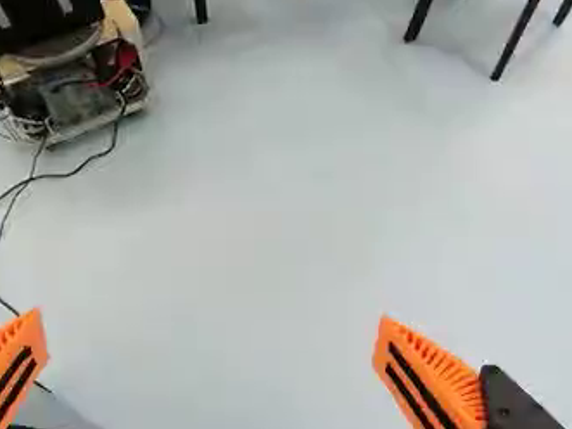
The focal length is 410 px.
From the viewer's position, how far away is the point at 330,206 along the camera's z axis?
4.216ft

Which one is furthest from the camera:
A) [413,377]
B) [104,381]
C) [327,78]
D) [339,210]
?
[327,78]

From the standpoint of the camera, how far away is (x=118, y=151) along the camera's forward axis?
1380 millimetres

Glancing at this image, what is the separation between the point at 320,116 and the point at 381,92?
24.2 centimetres

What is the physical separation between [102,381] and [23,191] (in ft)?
2.40

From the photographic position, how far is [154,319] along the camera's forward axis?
1049 millimetres

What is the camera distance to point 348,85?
1.58 meters

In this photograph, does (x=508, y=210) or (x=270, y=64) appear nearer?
(x=508, y=210)

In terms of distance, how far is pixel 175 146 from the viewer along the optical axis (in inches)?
55.20

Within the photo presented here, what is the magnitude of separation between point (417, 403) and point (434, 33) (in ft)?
6.03

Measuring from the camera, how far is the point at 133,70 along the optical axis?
1332 mm

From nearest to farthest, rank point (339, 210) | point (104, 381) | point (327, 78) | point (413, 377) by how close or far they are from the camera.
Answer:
point (413, 377) < point (104, 381) < point (339, 210) < point (327, 78)

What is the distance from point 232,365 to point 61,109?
986 millimetres

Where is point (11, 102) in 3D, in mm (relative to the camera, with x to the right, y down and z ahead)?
(-864, -355, 1189)

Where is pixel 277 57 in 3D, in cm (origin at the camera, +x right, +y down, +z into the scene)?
(-4.3, -61.3, 166.8)

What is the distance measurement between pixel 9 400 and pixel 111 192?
4.110 feet

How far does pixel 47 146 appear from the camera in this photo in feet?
4.53

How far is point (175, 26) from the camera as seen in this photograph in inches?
70.21

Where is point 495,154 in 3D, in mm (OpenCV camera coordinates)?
(634, -182, 1416)

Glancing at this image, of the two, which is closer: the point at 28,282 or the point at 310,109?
the point at 28,282

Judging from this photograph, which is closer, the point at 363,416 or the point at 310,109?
the point at 363,416

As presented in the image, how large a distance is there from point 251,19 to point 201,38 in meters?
0.24

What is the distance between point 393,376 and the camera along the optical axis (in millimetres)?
173
